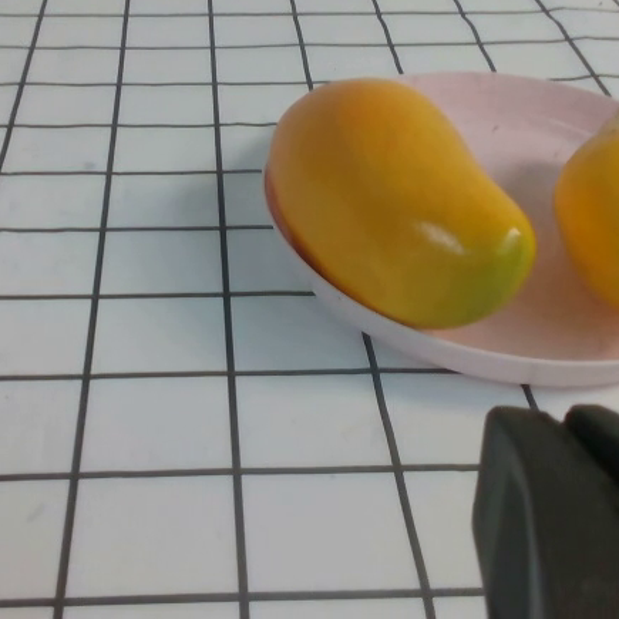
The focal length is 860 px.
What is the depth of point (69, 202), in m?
0.360
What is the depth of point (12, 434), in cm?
26.9
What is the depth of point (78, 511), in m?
0.248
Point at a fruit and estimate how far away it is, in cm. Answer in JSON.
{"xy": [382, 195], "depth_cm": 26.7}
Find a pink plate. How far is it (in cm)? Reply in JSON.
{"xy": [555, 337], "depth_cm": 29.6}
